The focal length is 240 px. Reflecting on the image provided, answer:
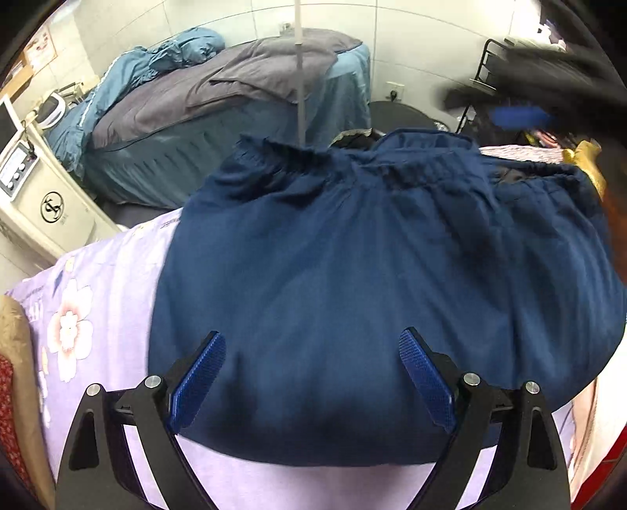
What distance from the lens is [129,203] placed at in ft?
3.983

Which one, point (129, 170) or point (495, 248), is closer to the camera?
point (495, 248)

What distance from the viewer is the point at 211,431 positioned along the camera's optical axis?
0.118 m

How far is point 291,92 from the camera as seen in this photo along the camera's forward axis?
0.531 m

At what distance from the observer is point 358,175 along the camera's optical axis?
212mm

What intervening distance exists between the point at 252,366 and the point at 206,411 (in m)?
0.045

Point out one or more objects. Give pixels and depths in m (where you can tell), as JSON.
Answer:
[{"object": "navy blue garment", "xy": [372, 254], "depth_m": 0.176}, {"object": "blue strip", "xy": [520, 113]}, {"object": "lilac floral sheet", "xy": [98, 275]}]

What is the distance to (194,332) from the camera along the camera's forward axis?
147 millimetres

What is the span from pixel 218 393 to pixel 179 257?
0.359ft

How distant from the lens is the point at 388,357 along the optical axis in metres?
0.132

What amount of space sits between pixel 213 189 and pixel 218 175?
0.56 inches

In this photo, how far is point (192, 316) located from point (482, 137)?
1.112m

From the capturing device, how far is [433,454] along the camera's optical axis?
0.335 ft

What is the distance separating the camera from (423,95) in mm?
910

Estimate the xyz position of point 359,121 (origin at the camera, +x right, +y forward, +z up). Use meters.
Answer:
(0.164, 0.720, 0.492)

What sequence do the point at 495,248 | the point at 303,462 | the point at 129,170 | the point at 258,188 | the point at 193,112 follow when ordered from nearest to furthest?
the point at 303,462, the point at 495,248, the point at 258,188, the point at 193,112, the point at 129,170

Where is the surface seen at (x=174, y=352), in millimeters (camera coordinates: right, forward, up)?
(-94, 139, -61)

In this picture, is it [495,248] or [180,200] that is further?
[180,200]
